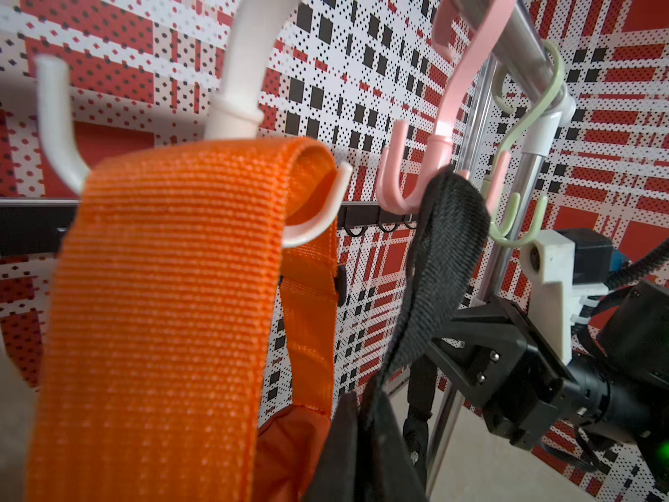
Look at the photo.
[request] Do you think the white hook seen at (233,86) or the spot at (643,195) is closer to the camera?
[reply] Of the white hook seen at (233,86) and the spot at (643,195), the camera is closer to the white hook seen at (233,86).
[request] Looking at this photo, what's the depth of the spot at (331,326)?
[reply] The depth of the spot at (331,326) is 167 millimeters.
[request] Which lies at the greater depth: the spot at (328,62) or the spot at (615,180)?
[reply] Out of the spot at (328,62) and the spot at (615,180), the one further from the camera is the spot at (615,180).
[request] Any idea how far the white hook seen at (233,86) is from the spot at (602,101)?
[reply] In the real scene, the white hook seen at (233,86) and the spot at (602,101) are separated by 718 millimeters, point to point.
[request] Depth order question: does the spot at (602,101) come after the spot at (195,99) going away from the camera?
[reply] Yes.
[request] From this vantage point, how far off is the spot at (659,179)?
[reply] The spot at (659,179) sits 448 millimeters from the camera.
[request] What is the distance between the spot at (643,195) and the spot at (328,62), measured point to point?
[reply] The actual distance between the spot at (643,195) and the spot at (328,62) is close to 600 millimeters.
